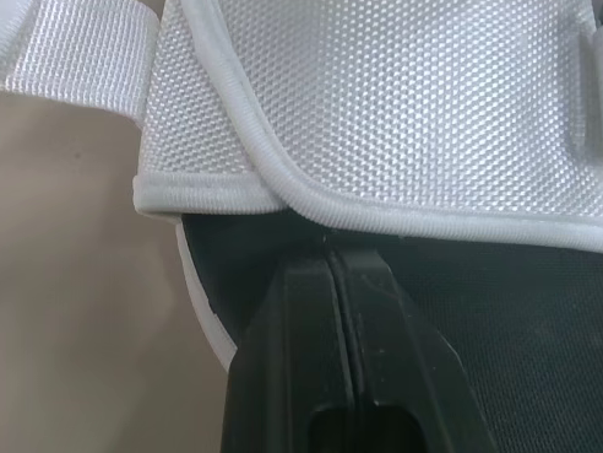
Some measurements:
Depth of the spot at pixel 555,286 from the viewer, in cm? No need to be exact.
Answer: About 10 cm.
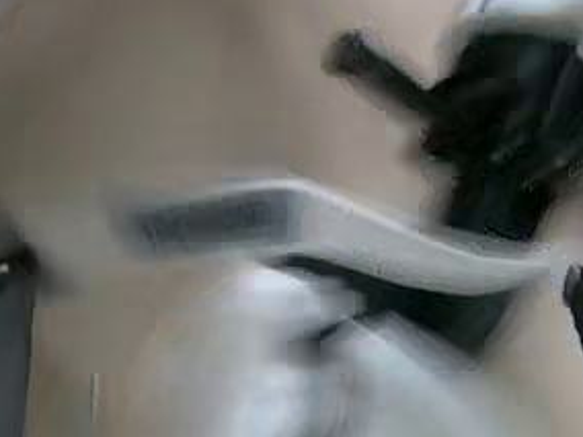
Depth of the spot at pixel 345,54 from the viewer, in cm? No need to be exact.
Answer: About 21 cm.
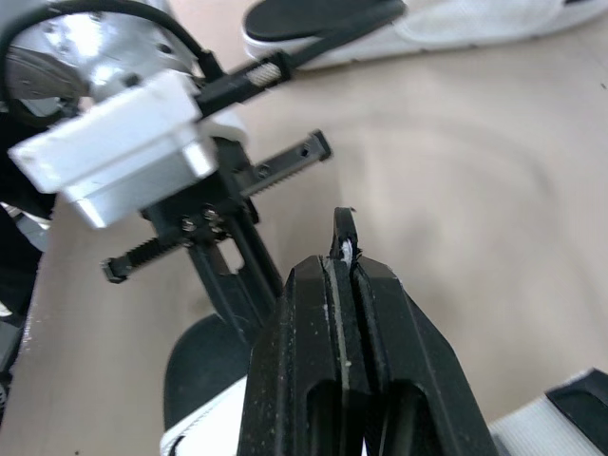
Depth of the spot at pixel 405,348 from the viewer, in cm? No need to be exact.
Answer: About 6 cm.
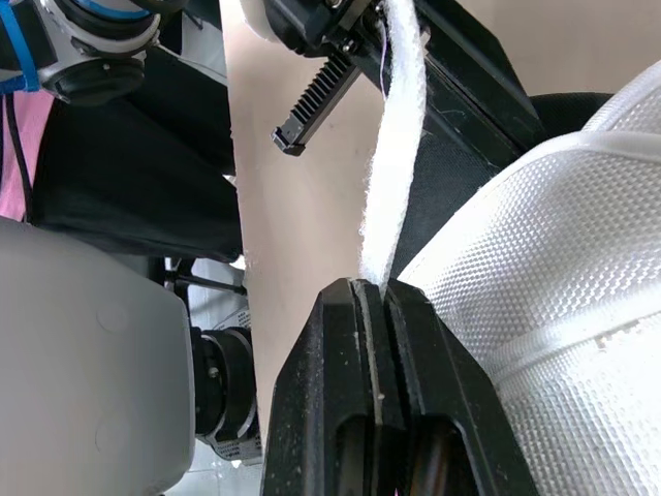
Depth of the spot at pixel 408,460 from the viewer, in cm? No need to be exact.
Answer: About 6 cm.
